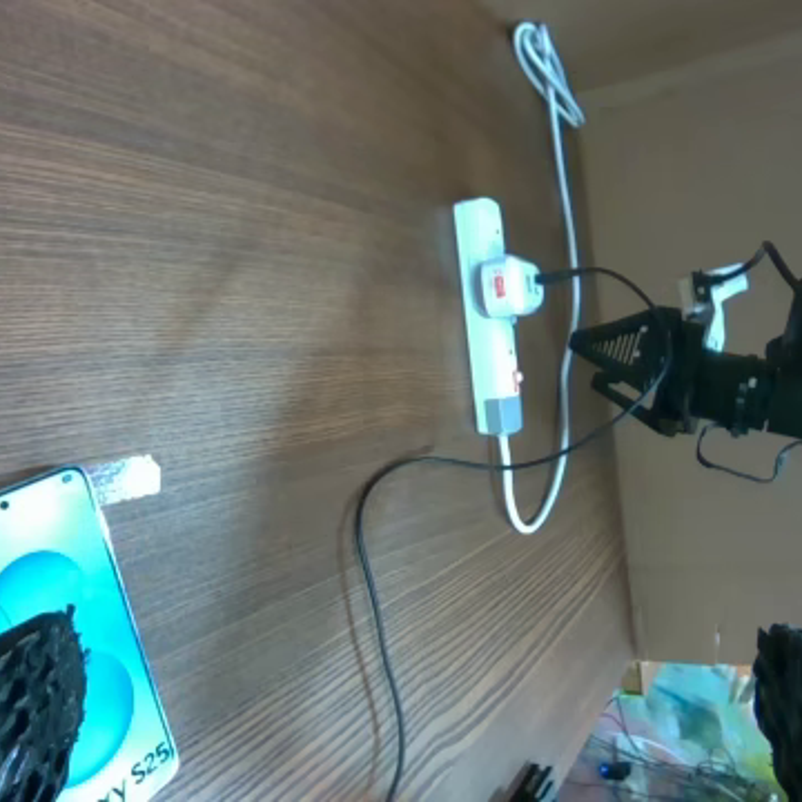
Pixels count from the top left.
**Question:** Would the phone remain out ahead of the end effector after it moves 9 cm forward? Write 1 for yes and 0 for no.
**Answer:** 1

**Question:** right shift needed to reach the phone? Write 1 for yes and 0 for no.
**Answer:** 0

